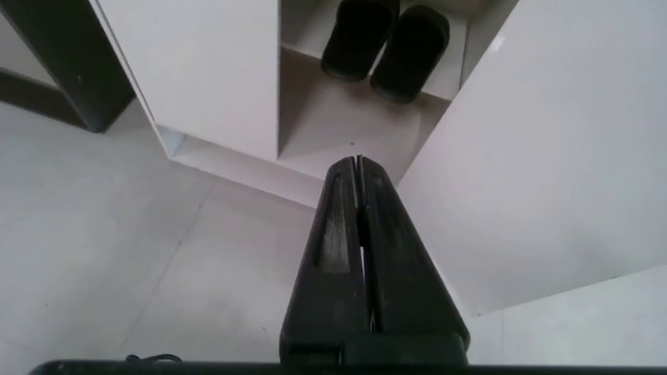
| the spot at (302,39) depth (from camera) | 51.0 cm |
